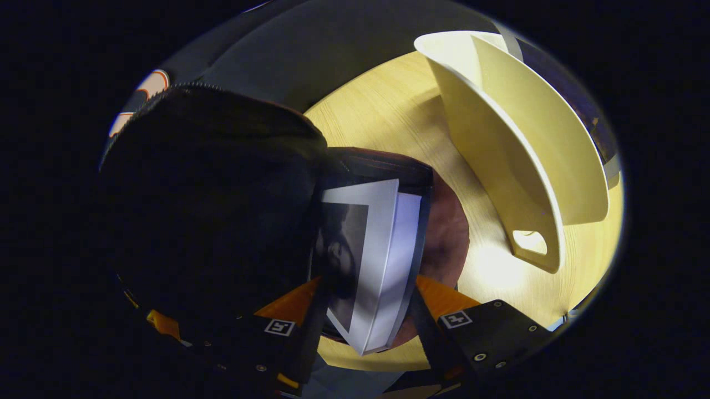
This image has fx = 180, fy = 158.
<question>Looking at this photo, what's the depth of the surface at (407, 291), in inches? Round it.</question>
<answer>About 4 in.</answer>
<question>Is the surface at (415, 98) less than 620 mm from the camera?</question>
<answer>Yep.</answer>
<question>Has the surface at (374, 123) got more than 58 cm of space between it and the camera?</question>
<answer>Nope.</answer>
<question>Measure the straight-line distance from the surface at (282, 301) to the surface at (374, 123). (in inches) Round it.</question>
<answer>About 13 in.</answer>
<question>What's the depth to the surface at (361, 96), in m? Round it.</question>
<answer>About 0.31 m.</answer>
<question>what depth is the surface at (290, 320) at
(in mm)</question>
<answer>About 73 mm.</answer>
